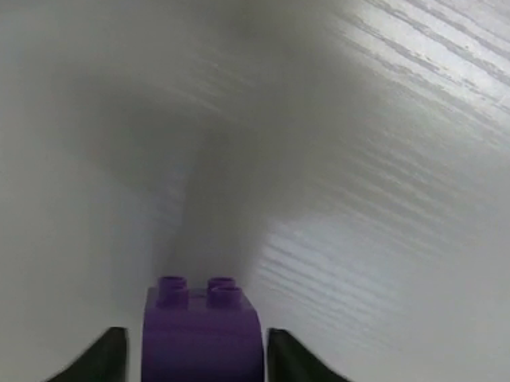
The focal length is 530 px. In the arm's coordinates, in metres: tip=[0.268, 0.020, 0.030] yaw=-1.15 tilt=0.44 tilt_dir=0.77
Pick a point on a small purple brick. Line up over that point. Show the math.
Small purple brick: at (201, 331)
Spot straight below the gripper: (196, 340)
Offset right in the picture ≈ 0.002 m
Offset up in the picture ≈ 0.007 m
Picture right, in the arm's axes = (cos(yaw), sin(yaw)) = (cos(-1.15), sin(-1.15)) = (0.408, -0.913)
Picture up, in the arm's axes = (-sin(yaw), cos(yaw)) = (0.913, 0.408)
Move = offset right * picture right + offset up * picture up = 0.002 * (0.408, -0.913) + 0.007 * (0.913, 0.408) = (0.007, 0.001) m
New position = tip + move = (0.268, 0.020) + (0.007, 0.001) = (0.275, 0.021) m
Length of the move = sqrt(0.007^2 + 0.001^2) = 0.007 m
Lined up before moving (within 0.02 m)? 0.007 < 0.02, so yes
